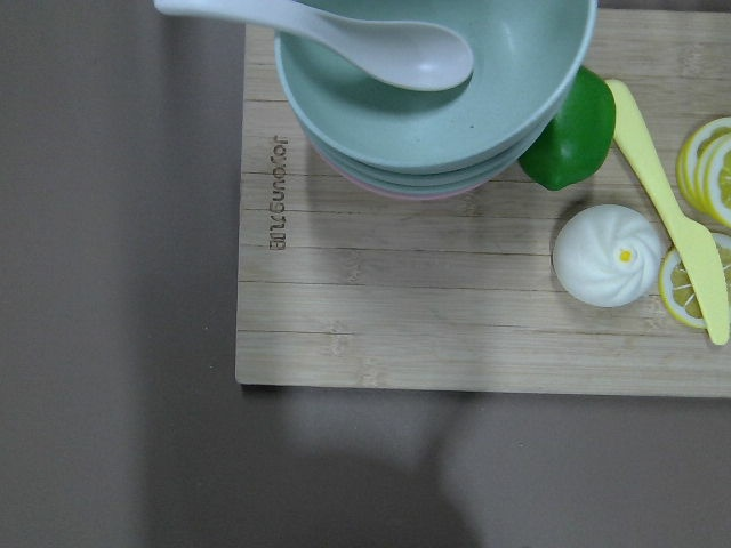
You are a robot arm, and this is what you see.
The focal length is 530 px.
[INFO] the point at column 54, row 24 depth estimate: 34.2 cm
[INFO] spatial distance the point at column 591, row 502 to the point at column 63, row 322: 35.8 cm
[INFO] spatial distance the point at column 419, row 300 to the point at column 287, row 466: 13.6 cm
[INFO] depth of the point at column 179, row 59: 34.0 cm
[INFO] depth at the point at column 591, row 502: 33.6 cm
